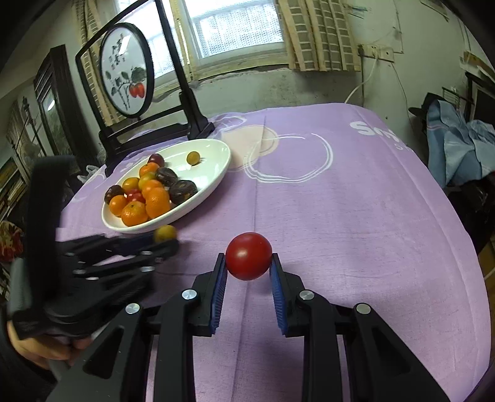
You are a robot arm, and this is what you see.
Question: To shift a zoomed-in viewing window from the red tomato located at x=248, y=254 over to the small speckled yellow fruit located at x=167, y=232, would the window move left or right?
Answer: left

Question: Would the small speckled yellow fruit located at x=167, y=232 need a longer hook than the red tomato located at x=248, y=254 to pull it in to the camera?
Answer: yes

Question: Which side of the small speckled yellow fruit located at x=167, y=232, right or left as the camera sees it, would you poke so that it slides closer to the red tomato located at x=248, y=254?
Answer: left

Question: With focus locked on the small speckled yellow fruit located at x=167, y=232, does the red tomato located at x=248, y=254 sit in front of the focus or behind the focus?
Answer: in front of the focus

